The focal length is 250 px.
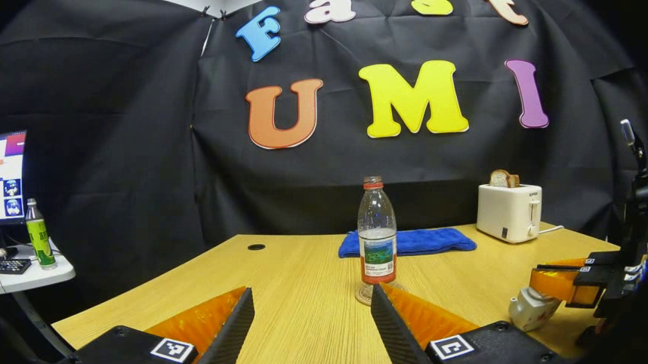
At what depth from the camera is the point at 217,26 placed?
819 mm

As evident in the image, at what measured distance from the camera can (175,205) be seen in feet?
2.24

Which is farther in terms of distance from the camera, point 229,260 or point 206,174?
point 206,174

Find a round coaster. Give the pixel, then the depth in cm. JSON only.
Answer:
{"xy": [362, 295], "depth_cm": 32.1}

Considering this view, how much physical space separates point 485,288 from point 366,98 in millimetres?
636

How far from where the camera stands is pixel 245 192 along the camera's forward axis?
758 millimetres

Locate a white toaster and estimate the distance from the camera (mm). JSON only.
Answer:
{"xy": [508, 212], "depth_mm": 433}

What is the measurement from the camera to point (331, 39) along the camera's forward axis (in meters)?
0.71

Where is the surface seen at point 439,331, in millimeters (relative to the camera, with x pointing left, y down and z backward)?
(-52, 73, -78)

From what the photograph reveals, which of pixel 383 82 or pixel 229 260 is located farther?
pixel 383 82

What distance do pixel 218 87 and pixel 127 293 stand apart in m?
0.81

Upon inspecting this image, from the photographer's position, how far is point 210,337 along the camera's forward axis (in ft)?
0.24

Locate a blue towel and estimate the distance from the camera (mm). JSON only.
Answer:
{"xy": [411, 241], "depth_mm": 518}

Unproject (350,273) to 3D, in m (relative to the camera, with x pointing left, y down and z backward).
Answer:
(-0.052, 0.195, -0.423)

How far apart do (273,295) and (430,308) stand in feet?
1.01

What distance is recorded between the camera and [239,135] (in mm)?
759

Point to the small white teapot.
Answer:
(525, 310)

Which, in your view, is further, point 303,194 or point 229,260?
point 303,194

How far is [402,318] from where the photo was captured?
0.09 metres

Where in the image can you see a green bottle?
(34, 223)

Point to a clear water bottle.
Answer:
[378, 242]

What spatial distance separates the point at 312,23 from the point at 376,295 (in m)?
0.99

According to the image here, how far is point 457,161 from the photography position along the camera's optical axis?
0.63 meters
